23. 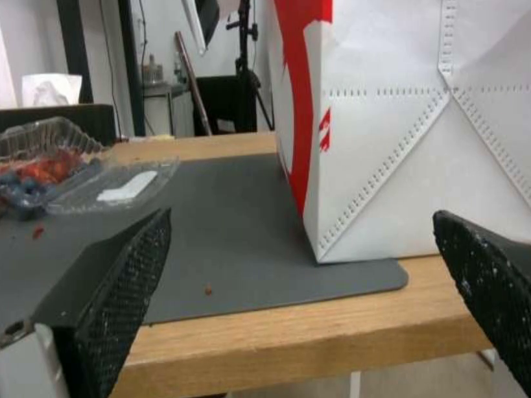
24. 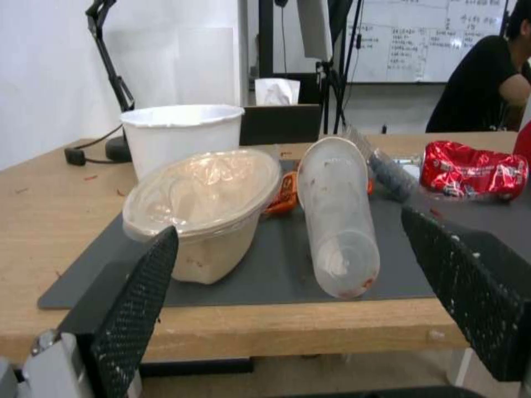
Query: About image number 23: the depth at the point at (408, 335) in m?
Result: 0.173 metres
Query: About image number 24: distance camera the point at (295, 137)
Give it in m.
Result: 0.739 metres
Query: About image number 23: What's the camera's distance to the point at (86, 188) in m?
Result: 0.434 metres
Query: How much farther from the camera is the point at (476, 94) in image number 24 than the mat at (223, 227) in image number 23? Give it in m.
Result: 1.277 metres
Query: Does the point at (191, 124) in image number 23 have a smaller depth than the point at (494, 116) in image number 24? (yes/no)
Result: no
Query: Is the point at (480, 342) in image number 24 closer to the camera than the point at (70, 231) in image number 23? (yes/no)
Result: yes
